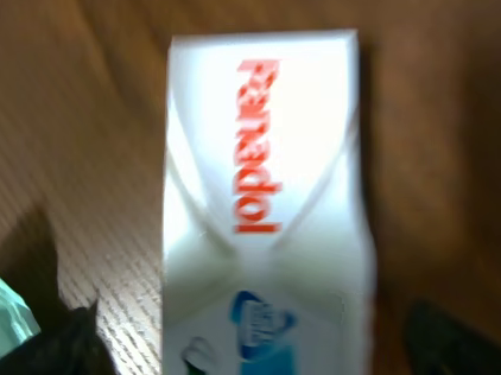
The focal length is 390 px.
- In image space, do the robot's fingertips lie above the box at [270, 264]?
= no
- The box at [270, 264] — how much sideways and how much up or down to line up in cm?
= 0.8 right, then 1.1 up
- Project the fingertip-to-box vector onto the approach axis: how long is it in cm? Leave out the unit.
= 1.7
